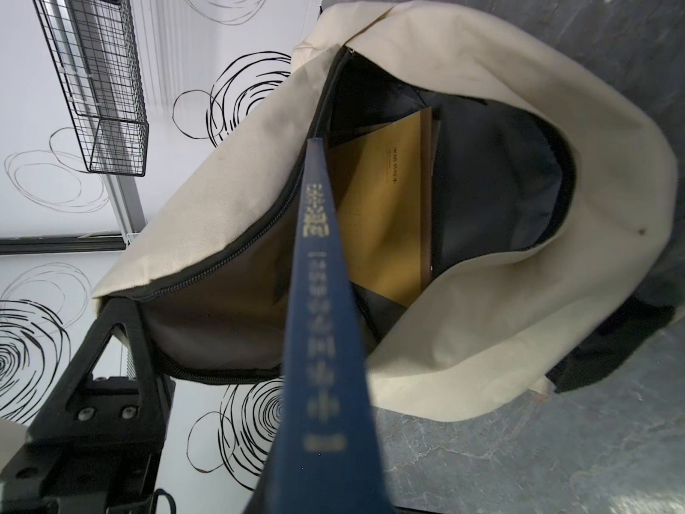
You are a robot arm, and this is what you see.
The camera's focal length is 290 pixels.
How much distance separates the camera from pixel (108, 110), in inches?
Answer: around 21.1 inches
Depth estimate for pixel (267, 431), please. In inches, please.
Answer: around 29.8 inches
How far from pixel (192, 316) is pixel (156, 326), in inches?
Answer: around 1.0 inches
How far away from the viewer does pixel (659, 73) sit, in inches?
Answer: around 6.5 inches
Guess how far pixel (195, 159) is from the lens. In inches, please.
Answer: around 29.3 inches
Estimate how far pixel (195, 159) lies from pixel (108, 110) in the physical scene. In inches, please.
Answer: around 8.8 inches
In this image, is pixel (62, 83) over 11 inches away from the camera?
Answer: yep
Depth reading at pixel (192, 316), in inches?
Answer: around 7.8 inches
